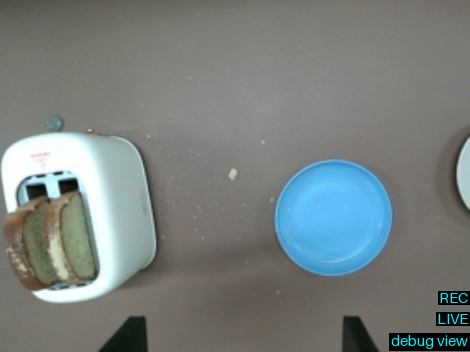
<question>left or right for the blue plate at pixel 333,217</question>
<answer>right</answer>
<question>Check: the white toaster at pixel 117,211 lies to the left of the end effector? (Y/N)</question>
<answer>Y</answer>
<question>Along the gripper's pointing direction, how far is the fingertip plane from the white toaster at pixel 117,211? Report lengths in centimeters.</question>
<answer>about 28.2 centimeters</answer>
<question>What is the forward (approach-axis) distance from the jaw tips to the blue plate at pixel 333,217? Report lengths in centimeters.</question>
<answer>about 41.6 centimeters</answer>
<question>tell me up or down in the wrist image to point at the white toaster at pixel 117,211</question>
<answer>up</answer>
